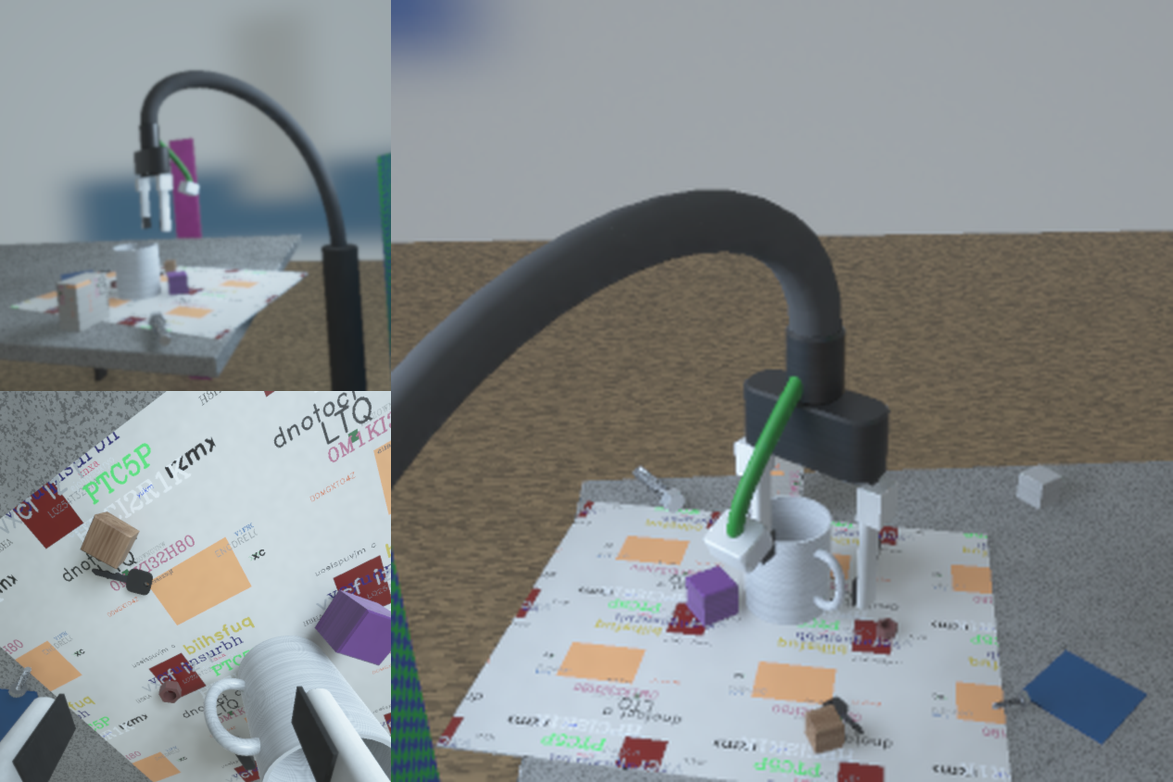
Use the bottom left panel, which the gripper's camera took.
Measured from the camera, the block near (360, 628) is 17.1cm away.
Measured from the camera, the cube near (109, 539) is 16.2cm away.
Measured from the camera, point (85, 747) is 27.8cm away.
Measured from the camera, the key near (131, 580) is 19.6cm away.
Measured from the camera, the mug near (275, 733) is 14.6cm away.
